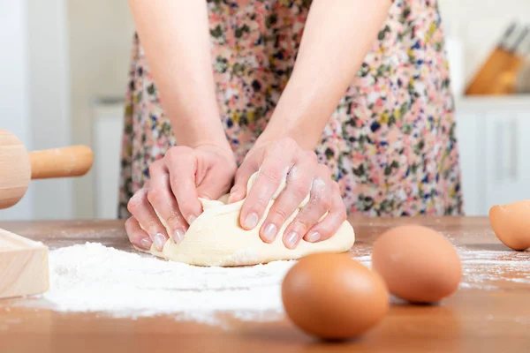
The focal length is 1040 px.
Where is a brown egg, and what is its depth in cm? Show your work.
Pixel: (334, 296)
Edges: (282, 287), (388, 306)
Size in the image = √((388 − 282)² + (306 − 287)²) = 108 px
Actual size ≈ 6.2 cm
Depth = focal length × actual size / size in the image = 1040 × 6.2 / 108 = 59.7 cm
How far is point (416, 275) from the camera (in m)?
0.662
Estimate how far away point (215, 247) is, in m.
0.826
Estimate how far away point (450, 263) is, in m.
0.670
